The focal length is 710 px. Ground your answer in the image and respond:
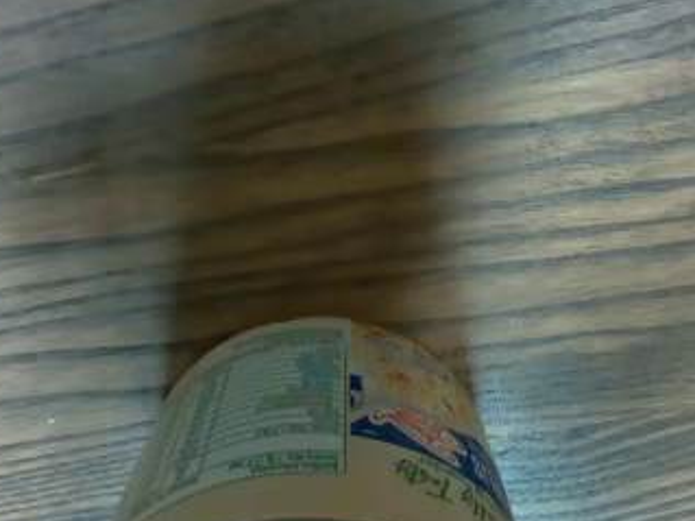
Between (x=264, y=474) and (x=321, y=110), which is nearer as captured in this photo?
(x=264, y=474)

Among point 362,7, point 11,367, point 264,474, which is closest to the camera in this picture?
point 264,474

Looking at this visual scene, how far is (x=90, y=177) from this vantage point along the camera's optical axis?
12.6 centimetres

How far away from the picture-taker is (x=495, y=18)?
0.117 meters

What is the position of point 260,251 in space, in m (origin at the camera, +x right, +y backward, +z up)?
(-0.016, -0.131, 0.001)

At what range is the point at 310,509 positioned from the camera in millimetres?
83

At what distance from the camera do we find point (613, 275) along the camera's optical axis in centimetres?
13.4

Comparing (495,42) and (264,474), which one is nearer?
(264,474)

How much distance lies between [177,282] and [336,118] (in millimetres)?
42

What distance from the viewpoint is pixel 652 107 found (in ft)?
0.403

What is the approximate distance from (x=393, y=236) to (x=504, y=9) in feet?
0.140

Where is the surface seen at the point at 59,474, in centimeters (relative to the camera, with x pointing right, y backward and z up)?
(-6.1, -14.8, -4.5)

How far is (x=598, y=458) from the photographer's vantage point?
149mm

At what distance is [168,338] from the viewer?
13.8cm

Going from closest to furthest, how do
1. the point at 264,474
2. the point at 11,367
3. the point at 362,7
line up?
the point at 264,474 → the point at 362,7 → the point at 11,367

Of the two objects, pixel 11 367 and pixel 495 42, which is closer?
pixel 495 42

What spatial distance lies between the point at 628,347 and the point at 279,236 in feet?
0.240

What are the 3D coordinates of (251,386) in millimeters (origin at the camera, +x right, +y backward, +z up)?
(-15, -111, -20)

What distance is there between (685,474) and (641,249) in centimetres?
5.6

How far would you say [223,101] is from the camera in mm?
122

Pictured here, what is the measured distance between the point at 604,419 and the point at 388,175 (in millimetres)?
70

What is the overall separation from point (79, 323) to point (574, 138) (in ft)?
0.321

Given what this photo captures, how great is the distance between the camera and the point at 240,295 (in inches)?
5.29
